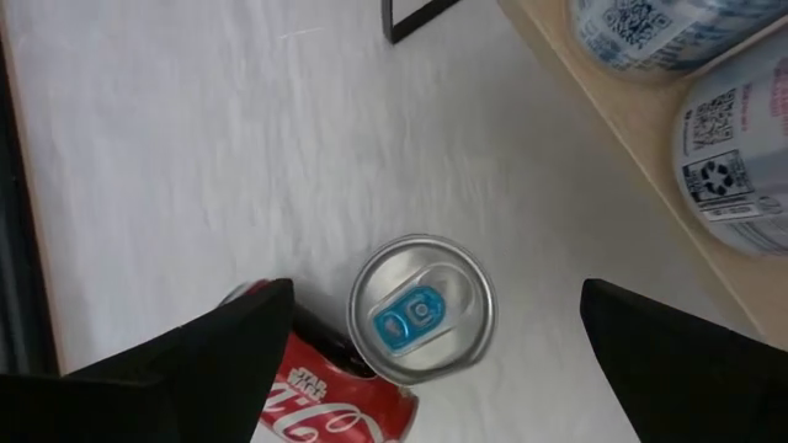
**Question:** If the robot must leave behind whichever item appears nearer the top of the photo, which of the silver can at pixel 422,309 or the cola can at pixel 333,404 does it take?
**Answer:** The cola can

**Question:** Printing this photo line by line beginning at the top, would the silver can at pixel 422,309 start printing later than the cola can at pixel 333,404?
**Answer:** No

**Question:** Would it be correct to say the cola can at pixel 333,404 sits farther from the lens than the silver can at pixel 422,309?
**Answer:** Yes

